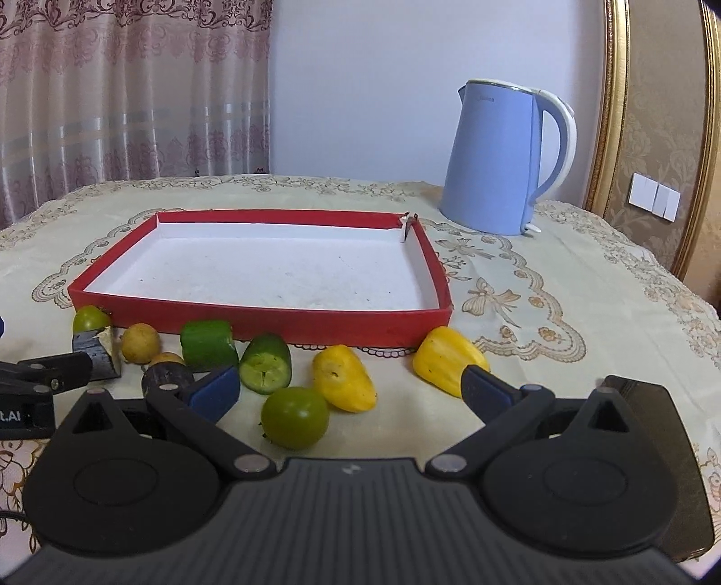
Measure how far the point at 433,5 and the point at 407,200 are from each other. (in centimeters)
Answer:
84.0
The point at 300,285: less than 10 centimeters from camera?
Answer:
No.
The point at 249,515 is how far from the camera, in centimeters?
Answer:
4.2
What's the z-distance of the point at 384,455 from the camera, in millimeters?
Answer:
161
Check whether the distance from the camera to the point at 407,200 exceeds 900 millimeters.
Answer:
No.
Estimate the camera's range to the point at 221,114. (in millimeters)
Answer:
1109
